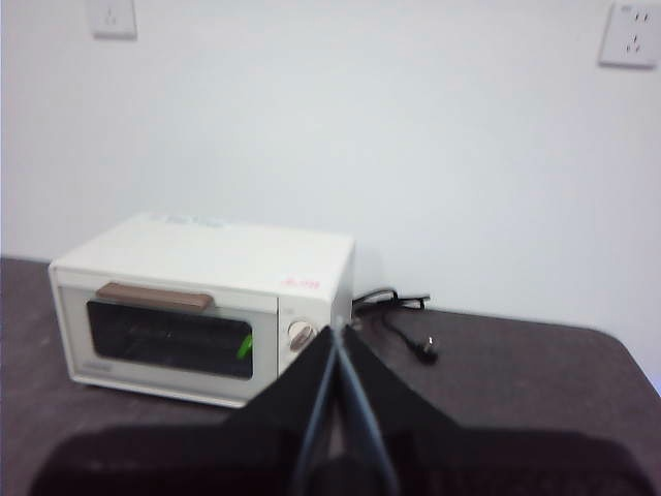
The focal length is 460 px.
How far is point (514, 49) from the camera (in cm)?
73.8
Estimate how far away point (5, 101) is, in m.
0.909
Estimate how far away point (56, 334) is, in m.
0.798
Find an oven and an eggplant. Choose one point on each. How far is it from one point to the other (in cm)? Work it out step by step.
Oven: pixel (207, 265), depth ~ 60.4 cm
Eggplant: pixel (245, 347), depth ~ 58.6 cm
Gap in the image plane ~ 11.6 cm
Depth gap = 60.4 - 58.6 = 1.8 cm
Straight-line distance = sqrt(gap in the image plane**2 + depth gap**2) = sqrt(11.6**2 + 1.8**2) = 11.7 cm
